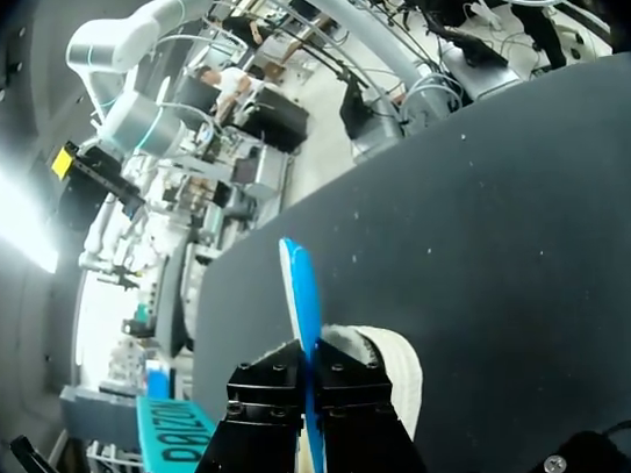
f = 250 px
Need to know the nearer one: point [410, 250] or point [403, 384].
Point [403, 384].
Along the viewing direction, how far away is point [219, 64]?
About 400.0 cm.
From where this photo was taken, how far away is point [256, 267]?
About 38.0 cm.
